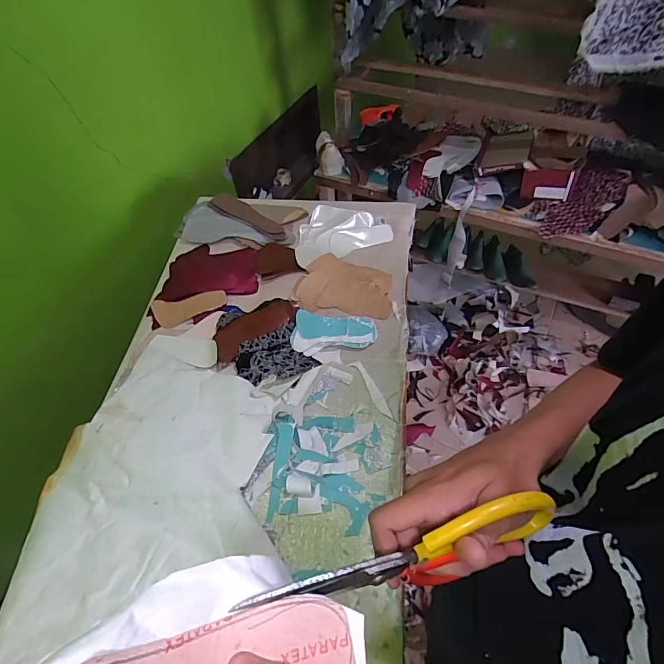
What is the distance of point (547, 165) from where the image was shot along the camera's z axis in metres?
1.231

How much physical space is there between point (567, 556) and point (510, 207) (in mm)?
1214

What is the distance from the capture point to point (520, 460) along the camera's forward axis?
12.39 inches

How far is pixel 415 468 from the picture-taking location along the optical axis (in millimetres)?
1437

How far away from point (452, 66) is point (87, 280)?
127.2 cm

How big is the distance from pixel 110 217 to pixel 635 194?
4.819 ft

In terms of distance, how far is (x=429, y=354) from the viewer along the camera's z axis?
5.456 feet

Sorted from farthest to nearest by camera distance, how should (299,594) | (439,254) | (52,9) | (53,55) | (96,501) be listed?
(439,254) > (53,55) > (52,9) > (96,501) > (299,594)

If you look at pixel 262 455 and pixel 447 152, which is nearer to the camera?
pixel 262 455

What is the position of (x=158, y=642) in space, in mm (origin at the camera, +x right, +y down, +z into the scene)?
(-83, 149, 199)

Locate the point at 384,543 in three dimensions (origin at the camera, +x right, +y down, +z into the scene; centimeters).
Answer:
(3.5, 14.0, 27.5)

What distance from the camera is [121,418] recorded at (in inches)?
31.14

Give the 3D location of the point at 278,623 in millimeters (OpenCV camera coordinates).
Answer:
(-29, 159, 226)

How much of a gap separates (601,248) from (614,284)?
0.434m

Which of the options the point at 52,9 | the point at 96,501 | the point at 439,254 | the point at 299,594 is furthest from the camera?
the point at 439,254

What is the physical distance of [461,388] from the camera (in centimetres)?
163.2

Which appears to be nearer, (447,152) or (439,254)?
(447,152)

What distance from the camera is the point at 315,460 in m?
0.744

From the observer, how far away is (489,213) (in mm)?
1283

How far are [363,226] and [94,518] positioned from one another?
2.725 ft

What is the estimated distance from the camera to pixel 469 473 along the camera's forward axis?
286mm

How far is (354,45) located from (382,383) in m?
0.949

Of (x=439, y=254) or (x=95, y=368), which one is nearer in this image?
(x=95, y=368)
